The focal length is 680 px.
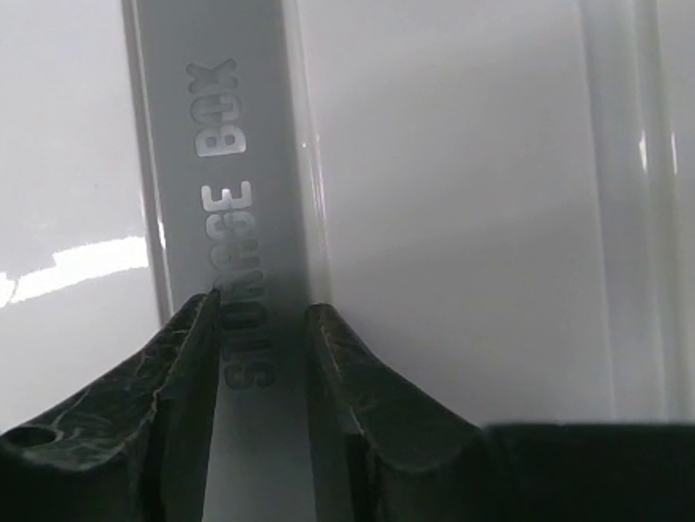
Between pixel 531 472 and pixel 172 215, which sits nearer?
pixel 531 472

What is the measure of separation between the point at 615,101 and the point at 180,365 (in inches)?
3.81

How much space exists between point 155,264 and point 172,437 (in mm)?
68

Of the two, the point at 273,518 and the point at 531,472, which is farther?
the point at 273,518

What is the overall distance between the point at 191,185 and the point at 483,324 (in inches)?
2.63

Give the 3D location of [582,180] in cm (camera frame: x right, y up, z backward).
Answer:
(4.6, 1.6, -13.9)

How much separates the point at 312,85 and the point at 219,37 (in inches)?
0.86

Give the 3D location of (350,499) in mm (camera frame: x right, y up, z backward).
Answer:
(0, -24, -71)

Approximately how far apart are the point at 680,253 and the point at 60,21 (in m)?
0.135

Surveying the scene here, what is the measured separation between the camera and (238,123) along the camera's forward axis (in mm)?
139

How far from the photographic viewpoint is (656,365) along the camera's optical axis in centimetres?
14.4

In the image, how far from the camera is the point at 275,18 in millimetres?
136

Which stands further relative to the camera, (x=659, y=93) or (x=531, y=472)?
(x=659, y=93)

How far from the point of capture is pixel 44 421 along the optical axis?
3.07 inches

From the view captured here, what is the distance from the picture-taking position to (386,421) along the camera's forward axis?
83 millimetres

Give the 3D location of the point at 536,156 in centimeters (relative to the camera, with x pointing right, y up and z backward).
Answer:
(3.7, 2.1, -13.9)

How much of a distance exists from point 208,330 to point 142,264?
0.090ft

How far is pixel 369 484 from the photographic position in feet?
0.205

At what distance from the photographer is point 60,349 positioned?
0.147 metres

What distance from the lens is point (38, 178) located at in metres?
0.142

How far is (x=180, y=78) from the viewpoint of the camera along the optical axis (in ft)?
0.455
